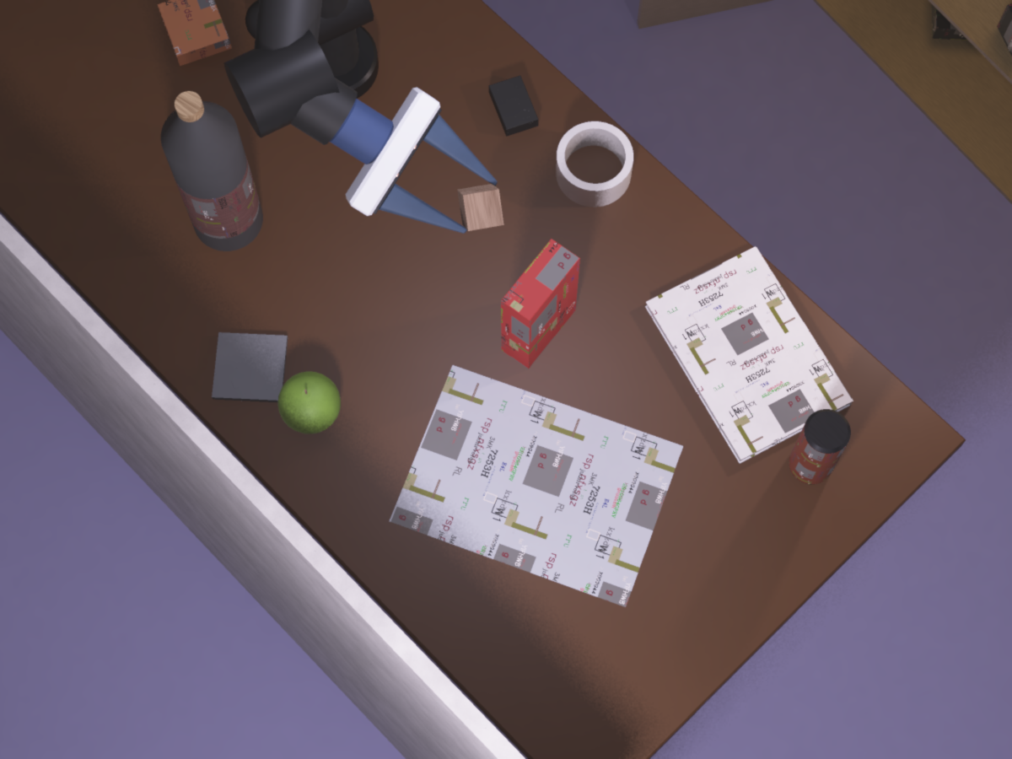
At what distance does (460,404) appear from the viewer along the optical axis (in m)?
2.307

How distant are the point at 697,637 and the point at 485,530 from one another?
27.9 cm

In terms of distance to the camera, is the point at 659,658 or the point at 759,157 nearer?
the point at 659,658

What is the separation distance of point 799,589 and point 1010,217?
141.7 centimetres

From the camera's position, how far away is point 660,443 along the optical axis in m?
2.290

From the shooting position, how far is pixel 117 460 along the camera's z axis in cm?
327.2

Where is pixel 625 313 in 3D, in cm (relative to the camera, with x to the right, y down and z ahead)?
(14.7, -8.2, 234.6)

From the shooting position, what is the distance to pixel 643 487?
2.272 metres

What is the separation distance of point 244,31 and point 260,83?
0.615m

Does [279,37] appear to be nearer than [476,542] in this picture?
Yes

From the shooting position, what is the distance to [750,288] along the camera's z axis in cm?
233.9

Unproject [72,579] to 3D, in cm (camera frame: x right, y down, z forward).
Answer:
(-73.0, 33.7, 320.3)

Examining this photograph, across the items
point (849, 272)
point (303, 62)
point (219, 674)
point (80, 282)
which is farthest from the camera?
point (849, 272)

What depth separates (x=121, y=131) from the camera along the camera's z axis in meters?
2.430

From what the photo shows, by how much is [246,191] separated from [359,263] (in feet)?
0.589

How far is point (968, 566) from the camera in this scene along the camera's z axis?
320.5 centimetres

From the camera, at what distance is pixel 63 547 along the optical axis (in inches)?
126.81
